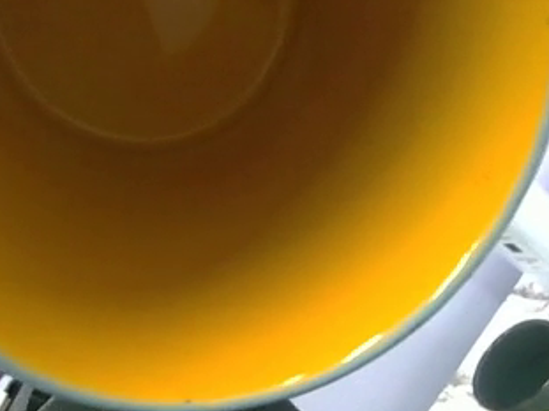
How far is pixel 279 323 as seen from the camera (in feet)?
0.312

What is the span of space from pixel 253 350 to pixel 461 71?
1.89 inches

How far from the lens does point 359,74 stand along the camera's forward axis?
0.123 metres

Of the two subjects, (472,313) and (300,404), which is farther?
(472,313)

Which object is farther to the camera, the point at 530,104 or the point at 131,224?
the point at 131,224

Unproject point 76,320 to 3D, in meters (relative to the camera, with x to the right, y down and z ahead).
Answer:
(-0.027, 0.015, 0.091)

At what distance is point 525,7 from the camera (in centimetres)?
8.9

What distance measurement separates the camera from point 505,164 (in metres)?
0.089

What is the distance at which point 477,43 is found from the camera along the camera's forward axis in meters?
0.097

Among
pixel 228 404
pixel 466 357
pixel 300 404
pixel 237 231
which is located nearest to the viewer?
pixel 228 404

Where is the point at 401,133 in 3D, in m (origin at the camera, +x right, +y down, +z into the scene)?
(0.019, -0.011, 0.109)

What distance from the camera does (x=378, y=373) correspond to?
796mm

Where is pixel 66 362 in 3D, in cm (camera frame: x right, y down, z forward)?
(-2.5, 1.9, 8.1)

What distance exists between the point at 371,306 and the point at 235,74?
0.074 metres

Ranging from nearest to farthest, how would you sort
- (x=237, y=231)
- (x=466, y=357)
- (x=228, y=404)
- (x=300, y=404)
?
(x=228, y=404), (x=237, y=231), (x=300, y=404), (x=466, y=357)

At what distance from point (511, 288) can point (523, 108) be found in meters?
0.802

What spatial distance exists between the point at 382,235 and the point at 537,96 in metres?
0.027

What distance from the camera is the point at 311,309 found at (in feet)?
0.314

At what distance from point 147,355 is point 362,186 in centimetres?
4.3

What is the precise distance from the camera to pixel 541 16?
0.285 ft

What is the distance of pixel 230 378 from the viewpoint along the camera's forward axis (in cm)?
8.6

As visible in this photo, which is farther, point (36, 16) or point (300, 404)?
point (300, 404)
